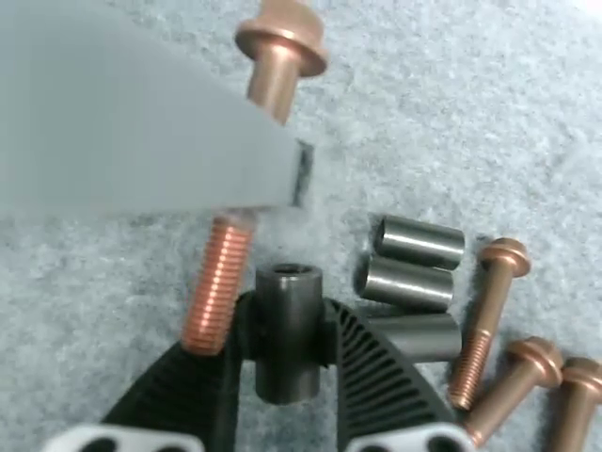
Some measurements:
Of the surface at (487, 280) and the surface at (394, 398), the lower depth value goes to the surface at (394, 398).
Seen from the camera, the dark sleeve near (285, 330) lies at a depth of 112 mm.
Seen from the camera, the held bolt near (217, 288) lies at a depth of 89 mm.
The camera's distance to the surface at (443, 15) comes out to 302 mm.
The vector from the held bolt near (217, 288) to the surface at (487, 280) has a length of 126 mm.
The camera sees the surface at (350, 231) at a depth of 185 mm.
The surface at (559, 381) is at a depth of 151 mm.
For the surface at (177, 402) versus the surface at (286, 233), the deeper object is the surface at (286, 233).
